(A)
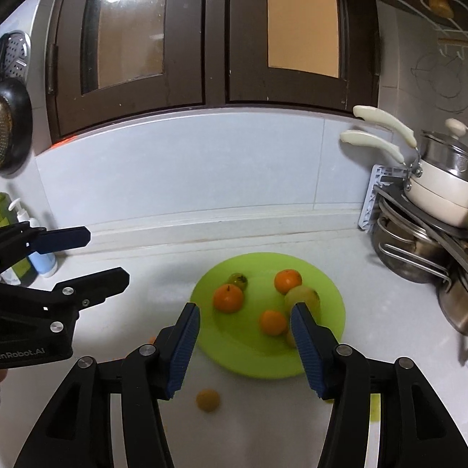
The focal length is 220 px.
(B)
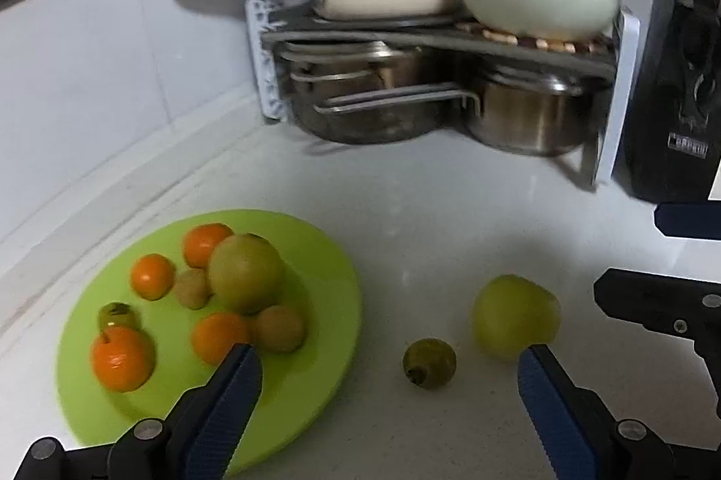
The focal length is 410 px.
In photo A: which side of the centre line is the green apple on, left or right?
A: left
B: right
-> B: right
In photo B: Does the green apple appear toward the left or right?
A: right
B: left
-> A: right
